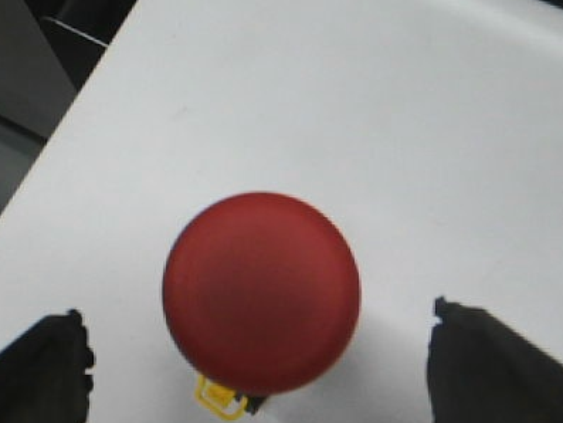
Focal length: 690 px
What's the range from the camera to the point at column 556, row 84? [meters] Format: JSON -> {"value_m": 0.228}
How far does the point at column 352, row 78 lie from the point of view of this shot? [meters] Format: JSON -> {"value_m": 0.227}
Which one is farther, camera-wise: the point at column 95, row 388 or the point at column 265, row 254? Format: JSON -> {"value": "point at column 95, row 388"}
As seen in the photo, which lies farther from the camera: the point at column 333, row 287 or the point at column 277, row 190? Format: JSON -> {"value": "point at column 277, row 190"}
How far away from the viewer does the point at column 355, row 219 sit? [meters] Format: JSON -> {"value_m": 0.214}
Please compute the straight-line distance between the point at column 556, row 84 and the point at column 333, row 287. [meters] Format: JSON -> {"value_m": 0.136}
